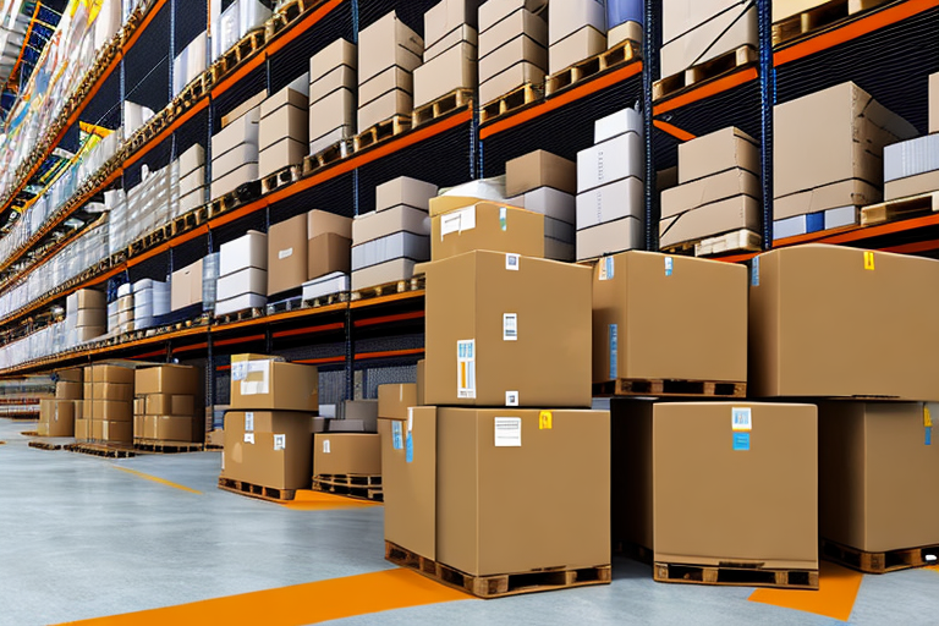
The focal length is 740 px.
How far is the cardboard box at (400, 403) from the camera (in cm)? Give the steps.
Edge pixels: (377, 400), (418, 400)
Actual size ~ 29.1 cm
Size in the image = 418 - 377 = 41 px
Depth = focal length * actual size / size in the image = 740 * 29.1 / 41 = 525.2 cm
